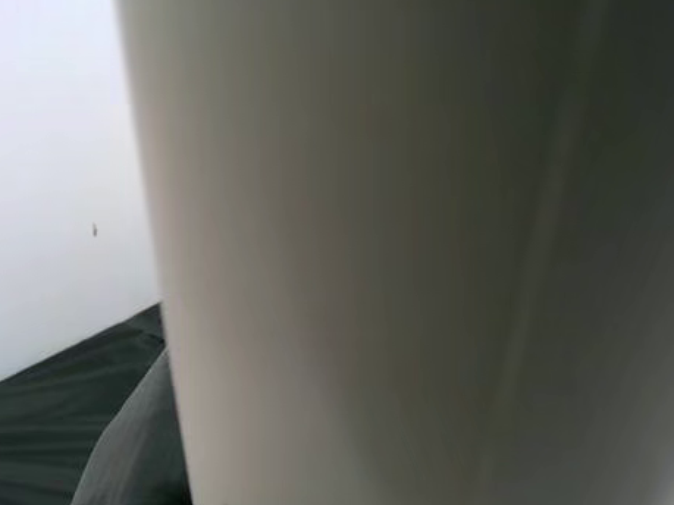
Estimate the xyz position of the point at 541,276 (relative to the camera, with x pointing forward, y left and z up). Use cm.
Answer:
(4.5, -1.5, -0.2)

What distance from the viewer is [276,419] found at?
55 millimetres

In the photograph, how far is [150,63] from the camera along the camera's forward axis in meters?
0.05

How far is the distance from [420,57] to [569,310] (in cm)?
2.2

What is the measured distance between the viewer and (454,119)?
4.1cm

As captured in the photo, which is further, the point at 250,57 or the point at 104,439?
the point at 104,439

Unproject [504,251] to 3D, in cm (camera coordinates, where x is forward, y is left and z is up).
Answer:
(4.5, -1.2, 0.0)

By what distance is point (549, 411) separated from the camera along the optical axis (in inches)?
1.98

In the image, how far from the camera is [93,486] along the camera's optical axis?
0.07 m

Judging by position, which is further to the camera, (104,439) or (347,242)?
(104,439)

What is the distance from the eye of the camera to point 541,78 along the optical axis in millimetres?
40

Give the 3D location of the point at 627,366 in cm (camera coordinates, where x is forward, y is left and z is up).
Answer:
(5.0, -2.4, -0.9)

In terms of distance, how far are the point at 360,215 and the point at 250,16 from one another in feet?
0.05

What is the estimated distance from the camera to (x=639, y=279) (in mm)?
46

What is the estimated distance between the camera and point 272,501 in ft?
0.20

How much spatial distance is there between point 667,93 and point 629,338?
1.9 cm

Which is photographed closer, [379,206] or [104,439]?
[379,206]

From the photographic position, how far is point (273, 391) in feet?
0.18
